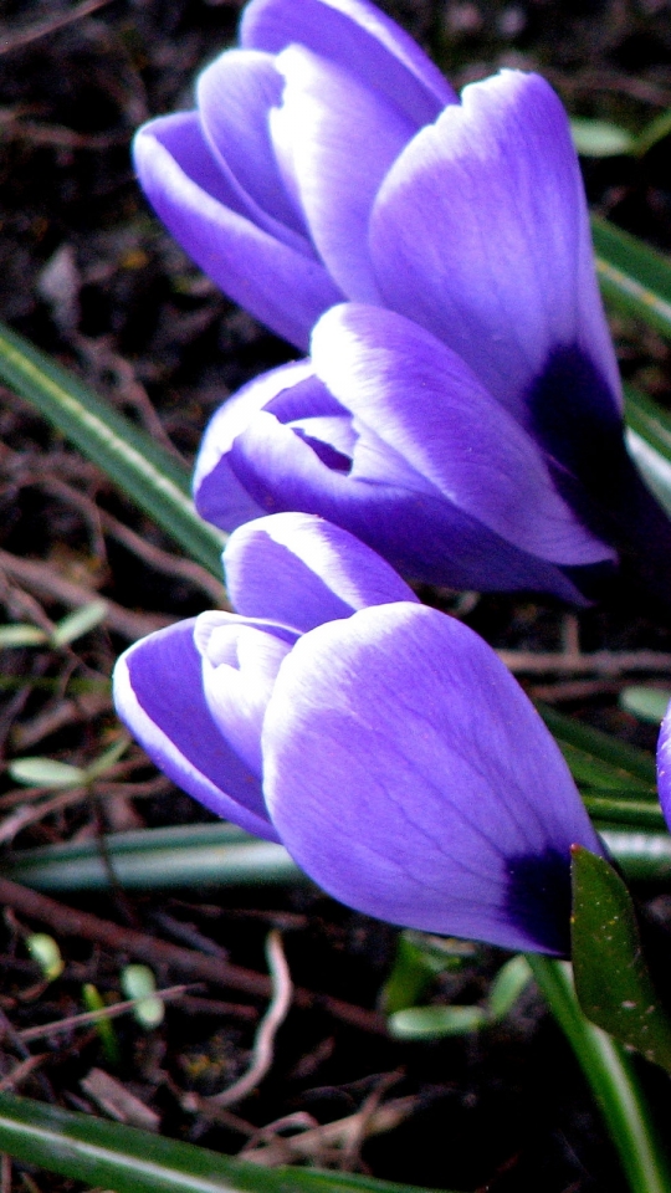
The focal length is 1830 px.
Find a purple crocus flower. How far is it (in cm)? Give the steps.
Pixel: (364, 741)
Opposite edges: (204, 614), (569, 905)
Apparent span = √((569 - 204)² + (905 - 614)²) = 467 px
Actual span ≈ 3.7 cm
Distance from the camera = focal length · actual span / apparent span = 1830 · 3.7 / 467 = 14.5 cm
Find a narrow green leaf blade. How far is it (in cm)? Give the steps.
Pixel: (600, 756)
Opposite edges: (537, 707), (656, 789)
Apparent span = √((656 - 537)² + (789 - 707)²) = 145 px
Actual span ≈ 1.6 cm
Distance from the camera = focal length · actual span / apparent span = 1830 · 1.6 / 145 = 20.2 cm
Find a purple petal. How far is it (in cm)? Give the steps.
Pixel: (344, 496)
Opposite edges: (214, 421), (583, 600)
Apparent span = √((583 - 214)² + (600 - 421)²) = 410 px
Actual span ≈ 3.5 cm
Distance from the camera = focal length · actual span / apparent span = 1830 · 3.5 / 410 = 15.6 cm
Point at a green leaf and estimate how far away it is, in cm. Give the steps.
Pixel: (464, 1014)
Opposite edges: (395, 1038), (529, 979)
Apparent span = √((529 - 395)² + (1038 - 979)²) = 146 px
Actual span ≈ 1.6 cm
Distance from the camera = focal length · actual span / apparent span = 1830 · 1.6 / 146 = 20.1 cm
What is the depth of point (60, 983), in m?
0.23
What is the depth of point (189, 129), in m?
0.17
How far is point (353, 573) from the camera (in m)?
0.14
